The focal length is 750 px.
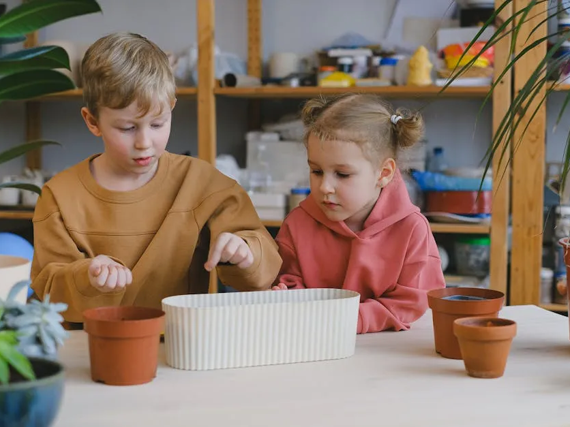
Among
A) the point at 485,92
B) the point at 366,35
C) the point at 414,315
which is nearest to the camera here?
the point at 414,315

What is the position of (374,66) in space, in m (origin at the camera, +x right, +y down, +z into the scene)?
(0.34, -0.56, 2.86)

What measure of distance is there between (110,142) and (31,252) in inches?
39.2

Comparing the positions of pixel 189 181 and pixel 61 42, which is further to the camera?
pixel 61 42

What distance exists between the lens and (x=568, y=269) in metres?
1.11

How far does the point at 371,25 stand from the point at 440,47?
0.38 meters

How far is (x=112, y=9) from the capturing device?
3330mm

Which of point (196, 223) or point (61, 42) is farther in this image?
point (61, 42)

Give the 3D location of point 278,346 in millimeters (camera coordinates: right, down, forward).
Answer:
(-9, 176, 993)

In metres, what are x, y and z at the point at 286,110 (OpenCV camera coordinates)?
(0.00, -0.45, 3.25)

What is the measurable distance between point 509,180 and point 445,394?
2.07m

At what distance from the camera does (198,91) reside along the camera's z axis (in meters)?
2.86

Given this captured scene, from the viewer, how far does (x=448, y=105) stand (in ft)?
10.3

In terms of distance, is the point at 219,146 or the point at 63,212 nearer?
the point at 63,212

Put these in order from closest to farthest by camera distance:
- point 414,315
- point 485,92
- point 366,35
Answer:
point 414,315 → point 485,92 → point 366,35

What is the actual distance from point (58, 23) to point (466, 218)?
201 cm

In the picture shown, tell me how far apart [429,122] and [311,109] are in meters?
1.78

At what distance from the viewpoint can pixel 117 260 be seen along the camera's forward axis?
1346 millimetres

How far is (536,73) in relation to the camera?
1.01m

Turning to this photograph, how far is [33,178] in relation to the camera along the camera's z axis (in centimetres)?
312

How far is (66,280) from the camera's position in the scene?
1283 mm

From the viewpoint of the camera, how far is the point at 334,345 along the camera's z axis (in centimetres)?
102

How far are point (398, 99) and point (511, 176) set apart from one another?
61cm
